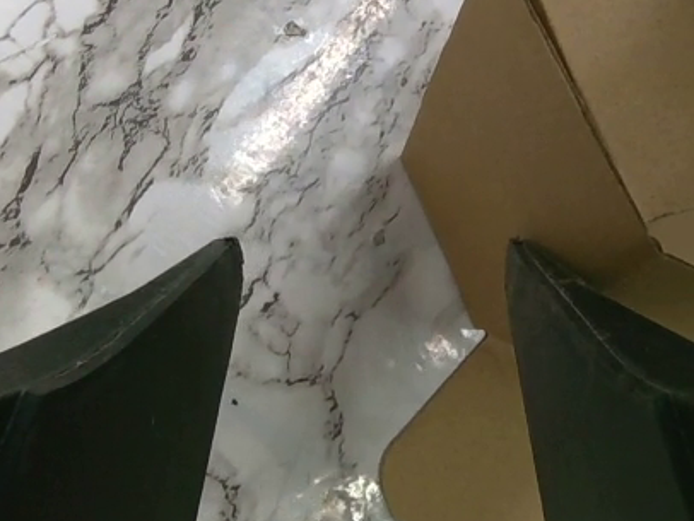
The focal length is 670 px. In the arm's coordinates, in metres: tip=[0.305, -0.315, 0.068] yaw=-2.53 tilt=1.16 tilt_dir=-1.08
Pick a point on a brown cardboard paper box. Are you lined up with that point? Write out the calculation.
Brown cardboard paper box: pixel (653, 62)
Where the gripper would land if it went straight down: (333, 280)
Error right in the picture ≈ 0.038 m
Error up in the picture ≈ 0.028 m
Picture right, in the arm's axes = (cos(yaw), sin(yaw)) = (cos(-2.53), sin(-2.53)) = (-0.819, -0.574)
Picture up, in the arm's axes = (-sin(yaw), cos(yaw)) = (0.574, -0.819)
Move = error right × picture right + error up × picture up = 0.038 × (-0.819, -0.574) + 0.028 × (0.574, -0.819) = (-0.015, -0.045) m
Target = tip + move = (0.305, -0.315) + (-0.015, -0.045) = (0.290, -0.360) m
Length of the move = √((-0.015)² + (-0.045)²) = 0.047 m
Lined up (within 0.02 m)? 0.047 ≥ 0.02, so no
